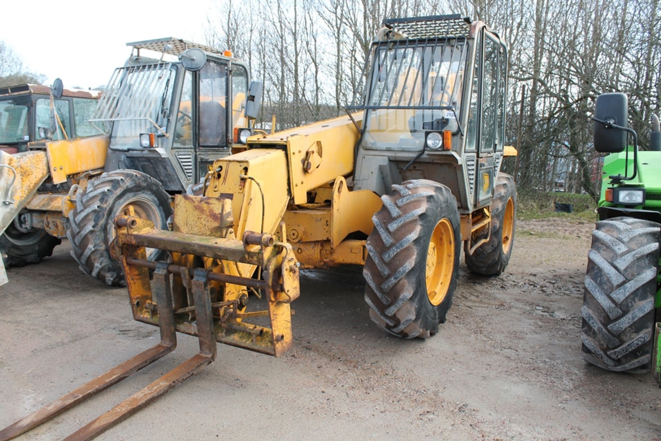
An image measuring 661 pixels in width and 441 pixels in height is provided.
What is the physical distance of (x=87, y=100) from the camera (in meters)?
10.0

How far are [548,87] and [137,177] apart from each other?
1009cm

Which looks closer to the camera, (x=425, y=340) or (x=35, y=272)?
(x=425, y=340)

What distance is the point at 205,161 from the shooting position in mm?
7195

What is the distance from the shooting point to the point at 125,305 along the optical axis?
5.39 metres

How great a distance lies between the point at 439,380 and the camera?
3770 mm

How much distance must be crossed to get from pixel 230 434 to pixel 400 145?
9.97 feet

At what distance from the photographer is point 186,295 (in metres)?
3.83

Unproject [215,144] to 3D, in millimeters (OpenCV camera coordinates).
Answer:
(-1620, -1079, 7340)

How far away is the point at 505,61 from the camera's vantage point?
5.80 metres

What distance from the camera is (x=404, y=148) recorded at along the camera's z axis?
4.96 m

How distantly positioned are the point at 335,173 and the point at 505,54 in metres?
2.54

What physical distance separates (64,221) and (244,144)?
2352 millimetres

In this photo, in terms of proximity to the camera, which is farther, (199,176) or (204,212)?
(199,176)

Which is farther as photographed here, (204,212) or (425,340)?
(425,340)

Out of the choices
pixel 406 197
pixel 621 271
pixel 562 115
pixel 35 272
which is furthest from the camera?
pixel 562 115

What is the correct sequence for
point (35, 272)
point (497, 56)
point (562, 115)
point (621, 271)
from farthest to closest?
point (562, 115), point (35, 272), point (497, 56), point (621, 271)

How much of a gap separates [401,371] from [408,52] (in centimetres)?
310

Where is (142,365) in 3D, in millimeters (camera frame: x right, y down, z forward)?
(-1329, 1022, 3666)

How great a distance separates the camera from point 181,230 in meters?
3.69

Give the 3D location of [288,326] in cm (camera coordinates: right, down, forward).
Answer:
(-28, 70, 341)

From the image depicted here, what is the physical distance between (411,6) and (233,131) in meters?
8.36

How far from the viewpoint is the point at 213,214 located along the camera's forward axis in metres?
3.57
